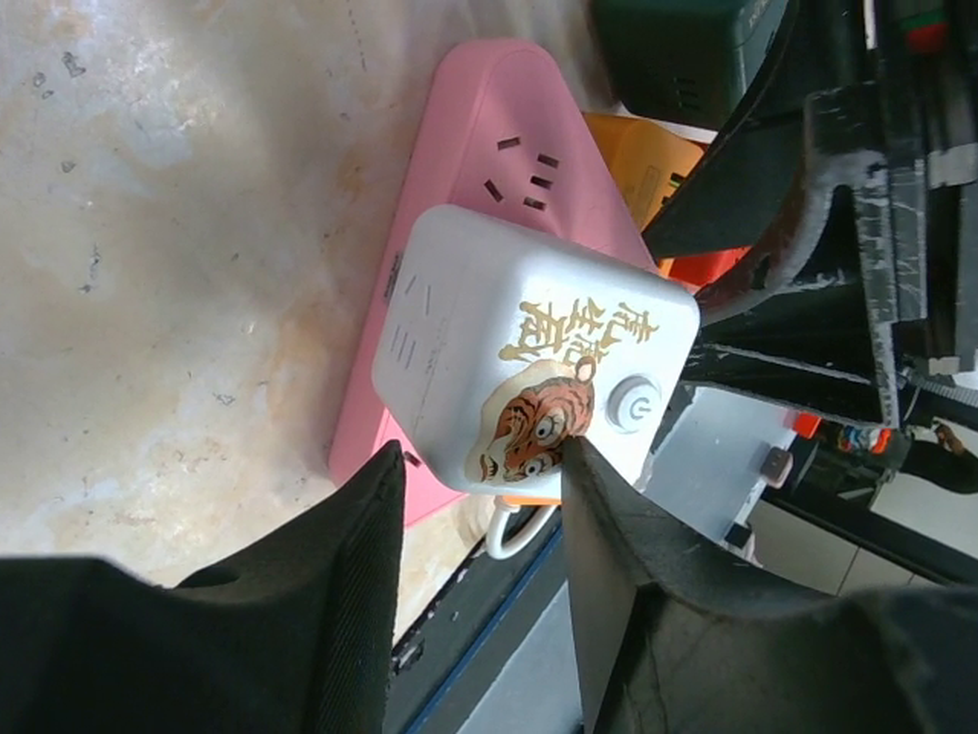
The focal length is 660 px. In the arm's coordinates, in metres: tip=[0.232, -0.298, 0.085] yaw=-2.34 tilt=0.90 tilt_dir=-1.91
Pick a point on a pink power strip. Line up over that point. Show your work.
Pink power strip: at (509, 161)
Going straight down, the gripper lands at: (486, 452)
Error right in the picture ~ 0.058 m
Error up in the picture ~ 0.048 m
Picture right, in the arm's axes = (cos(yaw), sin(yaw)) = (cos(-2.34), sin(-2.34)) = (-0.696, -0.718)
Picture up, in the arm's axes = (-sin(yaw), cos(yaw)) = (0.718, -0.696)
Move = error right * picture right + error up * picture up = 0.058 * (-0.696, -0.718) + 0.048 * (0.718, -0.696) = (-0.006, -0.075) m
Target = tip + move = (0.232, -0.298) + (-0.006, -0.075) = (0.226, -0.373) m
Length of the move = sqrt((-0.006)**2 + (-0.075)**2) = 0.075 m
Lined up before the move (within 0.02 m)? 0.075 >= 0.02, so no
